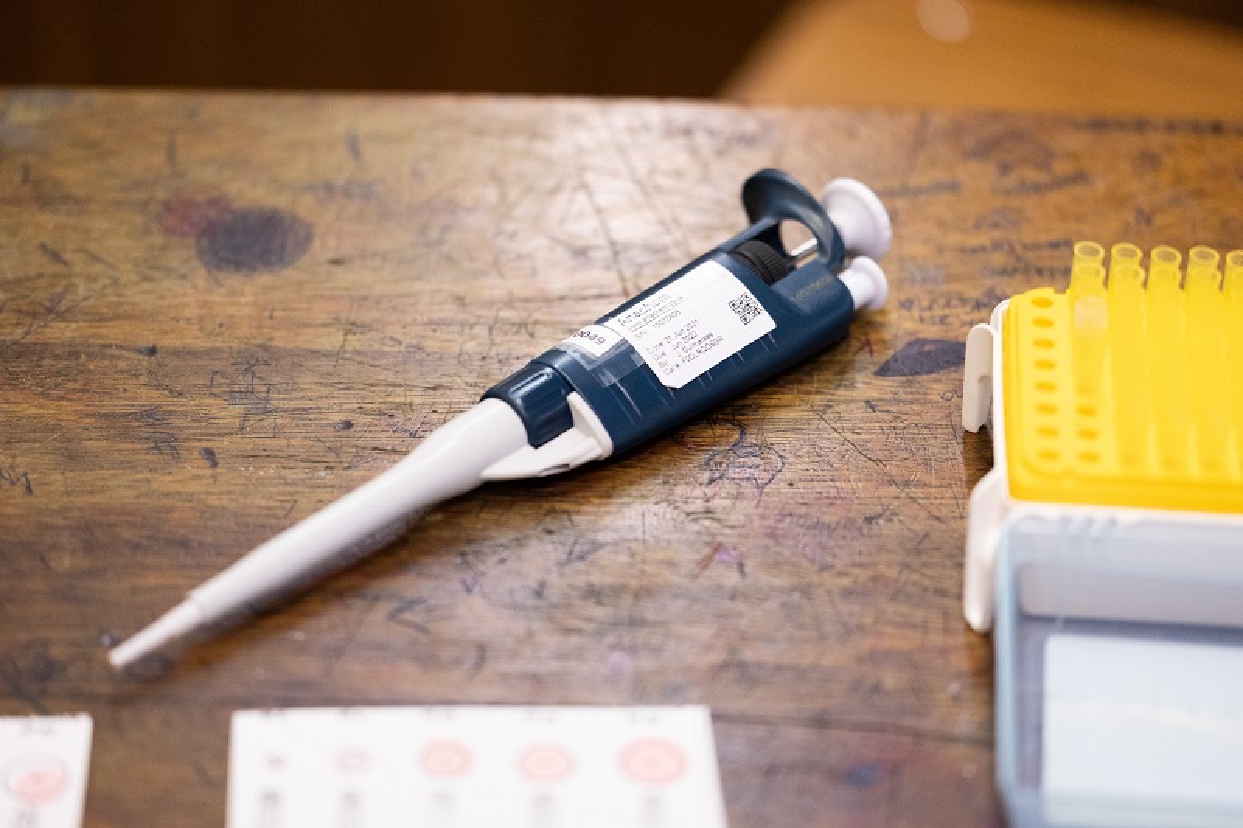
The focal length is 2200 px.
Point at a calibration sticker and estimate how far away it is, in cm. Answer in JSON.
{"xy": [685, 325], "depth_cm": 56.9}
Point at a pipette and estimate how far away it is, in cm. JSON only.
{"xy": [600, 381], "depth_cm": 55.2}
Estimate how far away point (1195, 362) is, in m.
0.527
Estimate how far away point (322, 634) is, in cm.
51.4
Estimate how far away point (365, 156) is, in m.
0.687
